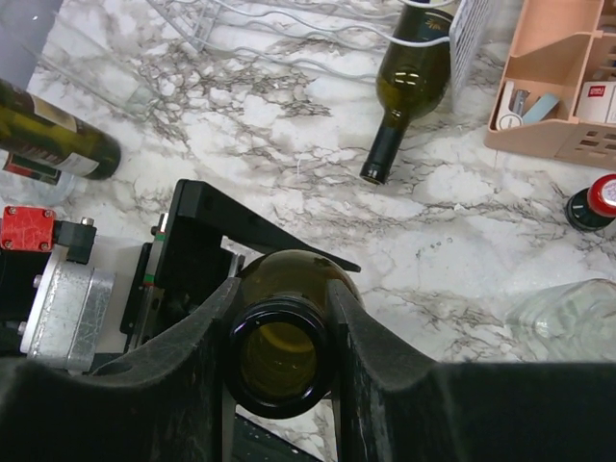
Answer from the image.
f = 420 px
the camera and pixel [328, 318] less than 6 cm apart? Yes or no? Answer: no
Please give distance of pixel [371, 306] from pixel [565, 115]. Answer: roughly 26.4 cm
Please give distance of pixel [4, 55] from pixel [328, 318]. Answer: roughly 84.7 cm
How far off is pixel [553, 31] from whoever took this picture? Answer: roughly 43.0 cm
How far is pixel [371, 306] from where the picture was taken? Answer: roughly 46.4 cm
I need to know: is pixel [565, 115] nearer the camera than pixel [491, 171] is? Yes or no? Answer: yes
